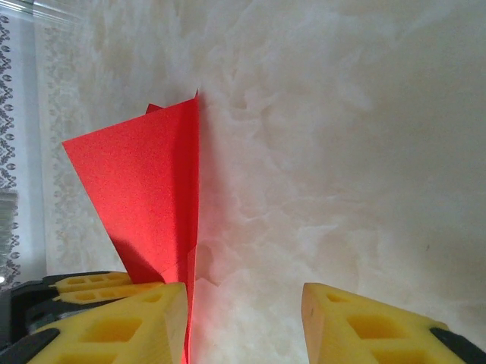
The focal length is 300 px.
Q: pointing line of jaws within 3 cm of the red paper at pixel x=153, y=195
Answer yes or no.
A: no
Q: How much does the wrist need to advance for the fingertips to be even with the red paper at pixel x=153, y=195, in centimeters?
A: 8.5
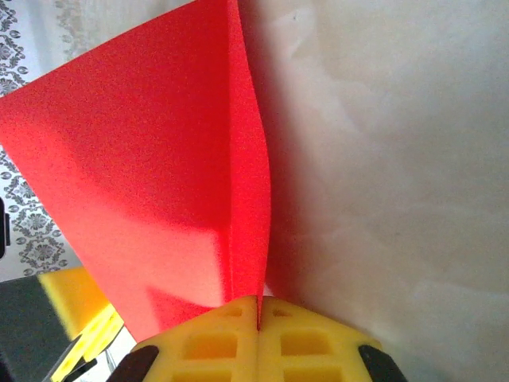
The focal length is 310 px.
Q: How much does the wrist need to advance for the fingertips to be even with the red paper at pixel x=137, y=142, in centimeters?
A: 2.7
